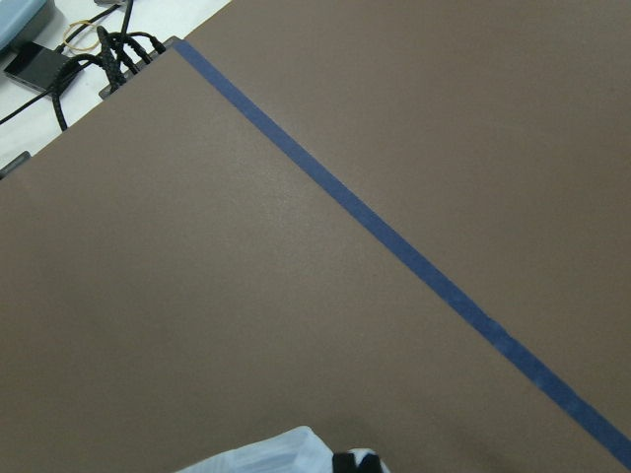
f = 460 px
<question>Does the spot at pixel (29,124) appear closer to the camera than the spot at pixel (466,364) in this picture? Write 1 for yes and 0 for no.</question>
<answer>0</answer>
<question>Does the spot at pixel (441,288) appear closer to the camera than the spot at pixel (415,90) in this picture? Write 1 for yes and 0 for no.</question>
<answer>1</answer>
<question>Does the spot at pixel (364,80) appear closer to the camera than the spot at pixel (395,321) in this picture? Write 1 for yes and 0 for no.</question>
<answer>0</answer>
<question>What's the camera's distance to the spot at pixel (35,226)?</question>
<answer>28.3 centimeters</answer>
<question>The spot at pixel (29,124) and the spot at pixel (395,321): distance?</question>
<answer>41.0 centimeters</answer>
